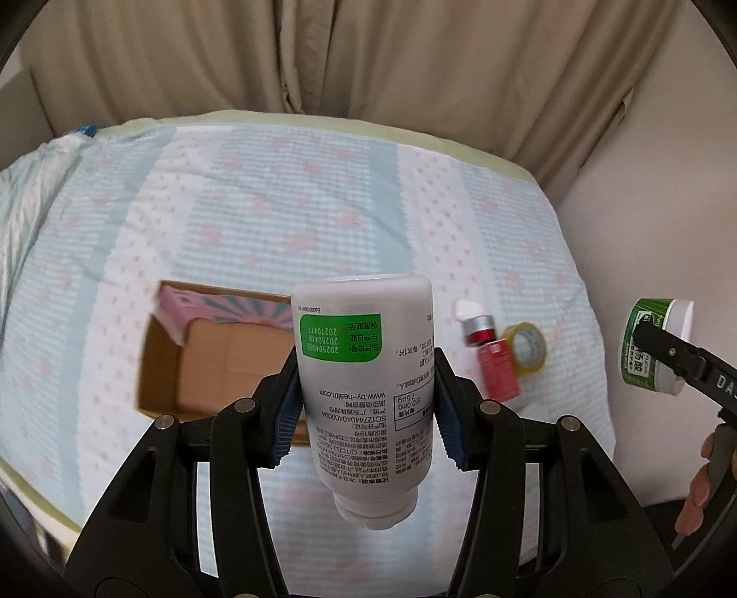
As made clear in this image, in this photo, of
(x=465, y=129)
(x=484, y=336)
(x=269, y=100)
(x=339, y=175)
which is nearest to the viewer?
(x=484, y=336)

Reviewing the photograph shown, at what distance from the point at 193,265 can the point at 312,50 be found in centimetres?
62.1

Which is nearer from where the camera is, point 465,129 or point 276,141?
point 276,141

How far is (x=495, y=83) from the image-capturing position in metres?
0.553

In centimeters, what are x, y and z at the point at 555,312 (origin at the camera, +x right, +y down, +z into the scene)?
(40.6, 6.4, 51.9)

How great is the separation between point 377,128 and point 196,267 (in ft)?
1.802

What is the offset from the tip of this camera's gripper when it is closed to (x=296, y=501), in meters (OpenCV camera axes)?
(-0.096, 0.255, 0.154)

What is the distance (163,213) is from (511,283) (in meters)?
0.707

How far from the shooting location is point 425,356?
8.8 centimetres

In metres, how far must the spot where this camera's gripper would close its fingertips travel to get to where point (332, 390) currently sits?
0.049

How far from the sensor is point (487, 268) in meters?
0.530

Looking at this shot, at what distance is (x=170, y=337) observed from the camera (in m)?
0.309

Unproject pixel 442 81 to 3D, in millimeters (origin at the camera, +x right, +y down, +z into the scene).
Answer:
(186, -510, 569)

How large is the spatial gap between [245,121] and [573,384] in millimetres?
969

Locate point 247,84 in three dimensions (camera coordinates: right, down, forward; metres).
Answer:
(-0.335, -0.548, 0.589)

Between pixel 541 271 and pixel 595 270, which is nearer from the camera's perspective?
pixel 541 271

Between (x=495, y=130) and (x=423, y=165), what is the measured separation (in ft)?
1.028

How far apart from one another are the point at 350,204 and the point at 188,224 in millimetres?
312

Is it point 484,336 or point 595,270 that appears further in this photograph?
point 595,270

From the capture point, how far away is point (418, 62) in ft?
1.735

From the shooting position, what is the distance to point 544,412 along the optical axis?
40.5 cm

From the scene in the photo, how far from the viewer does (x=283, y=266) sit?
444 mm

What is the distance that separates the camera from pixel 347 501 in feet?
0.290

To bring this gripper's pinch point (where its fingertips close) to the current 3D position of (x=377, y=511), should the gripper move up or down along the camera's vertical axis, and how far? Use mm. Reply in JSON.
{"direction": "down", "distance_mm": 58}

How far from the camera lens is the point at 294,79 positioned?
578 millimetres

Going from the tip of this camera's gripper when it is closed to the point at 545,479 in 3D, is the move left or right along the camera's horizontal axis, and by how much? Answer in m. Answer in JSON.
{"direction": "right", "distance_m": 0.049}

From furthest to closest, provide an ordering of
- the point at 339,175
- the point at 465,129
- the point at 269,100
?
the point at 465,129 → the point at 269,100 → the point at 339,175
